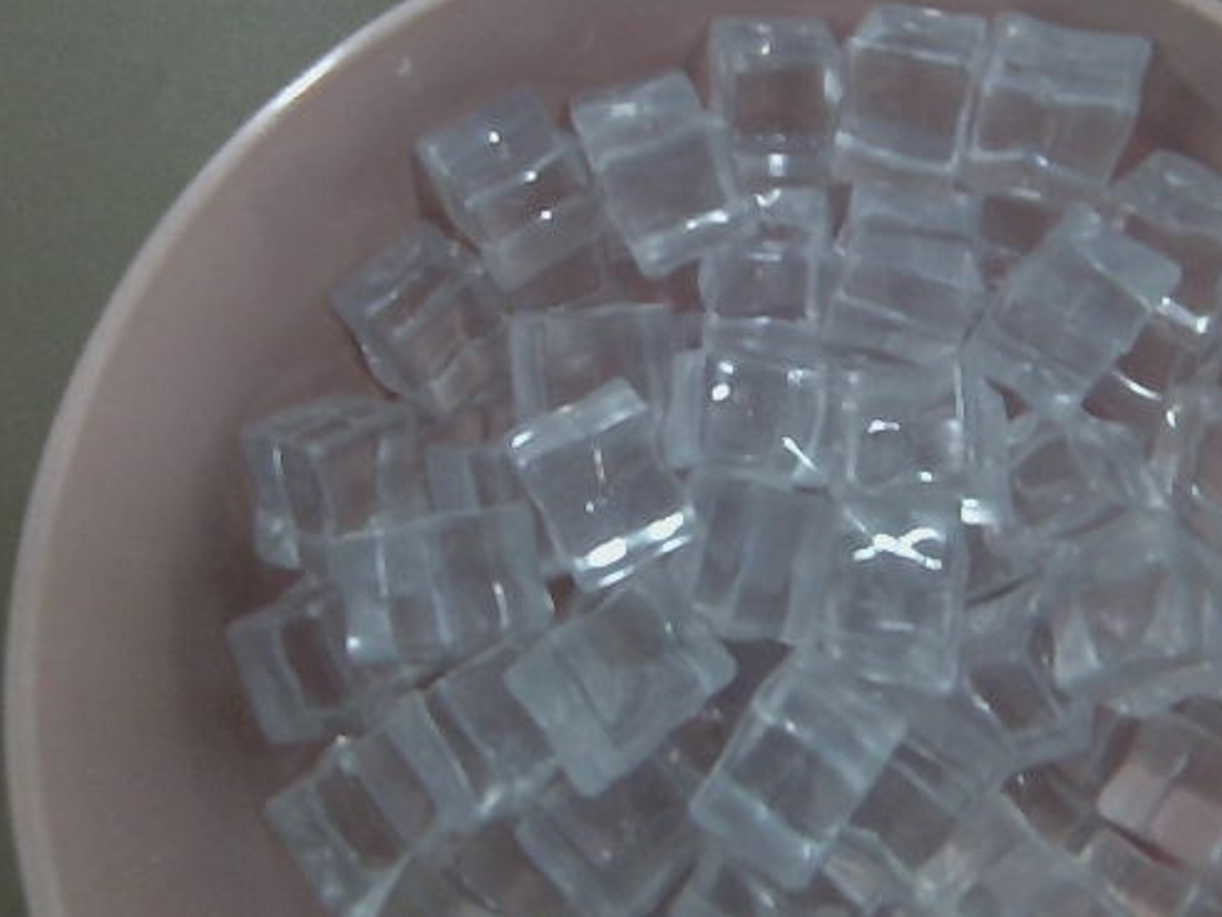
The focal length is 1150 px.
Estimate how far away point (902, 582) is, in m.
0.18
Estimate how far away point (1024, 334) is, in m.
0.18
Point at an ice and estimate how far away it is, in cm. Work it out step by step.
Location: (771, 63)
Endpoints: (774, 18), (774, 185)
Span in the image = 185 - 18 = 167 px
Actual span ≈ 2.8 cm
Distance = focal length × actual span / span in the image = 1150 × 2.8 / 167 = 19.3 cm
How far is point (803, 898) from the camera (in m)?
0.17
